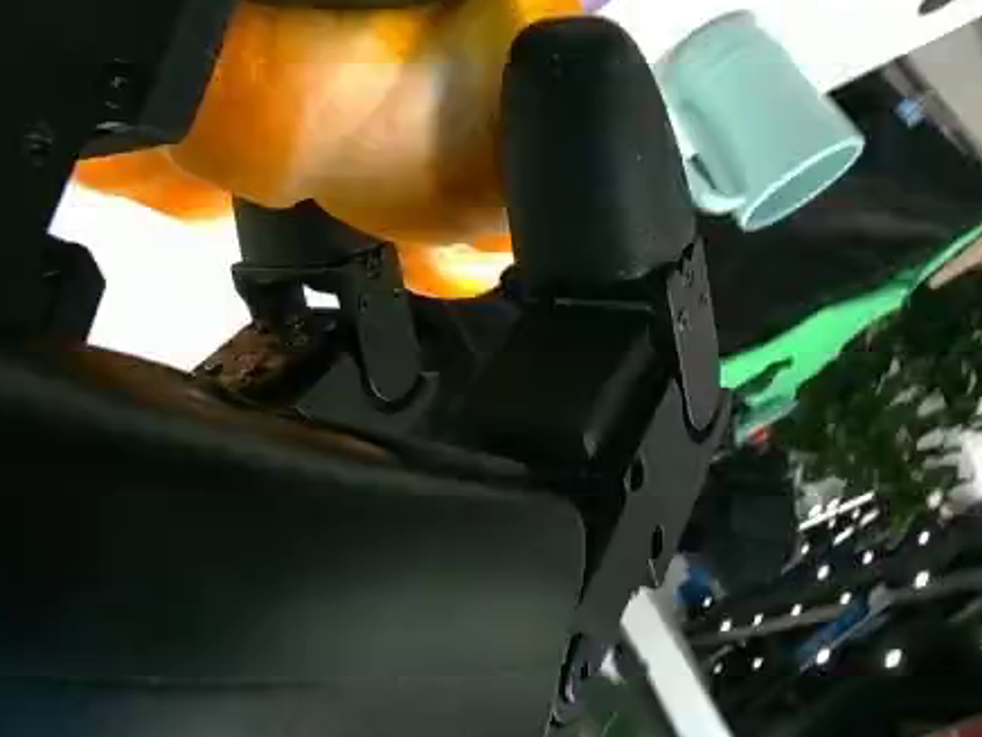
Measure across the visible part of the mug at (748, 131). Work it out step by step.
Actual size ≈ 11.2 cm
Edge pixels: (676, 45), (806, 201)
Size in the image = √((806 − 676)² + (201 − 45)²) = 203 px
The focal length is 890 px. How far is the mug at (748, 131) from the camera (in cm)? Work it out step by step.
Distance from the camera = focal length × actual size / size in the image = 890 × 11.2 / 203 = 49.1 cm
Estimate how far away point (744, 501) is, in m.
3.607
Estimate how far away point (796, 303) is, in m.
1.003
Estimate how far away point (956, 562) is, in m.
4.820
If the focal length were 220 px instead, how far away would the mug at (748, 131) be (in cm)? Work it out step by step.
Distance from the camera = focal length × actual size / size in the image = 220 × 11.2 / 203 = 12.1 cm
